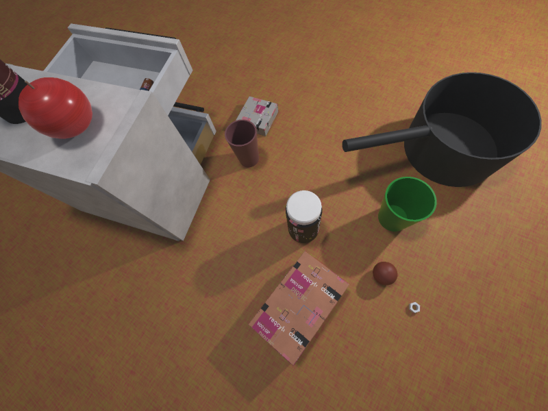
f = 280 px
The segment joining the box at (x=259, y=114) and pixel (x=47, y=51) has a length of 29.8 inches.
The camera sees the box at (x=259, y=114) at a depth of 26.3 inches.
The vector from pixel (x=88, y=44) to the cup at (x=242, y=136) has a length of 12.8 inches.
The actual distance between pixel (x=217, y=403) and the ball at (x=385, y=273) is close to 14.5 inches.
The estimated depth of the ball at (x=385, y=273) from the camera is 19.4 inches.
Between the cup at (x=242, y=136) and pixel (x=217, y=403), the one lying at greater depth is the cup at (x=242, y=136).
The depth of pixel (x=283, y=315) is 18.3 inches.
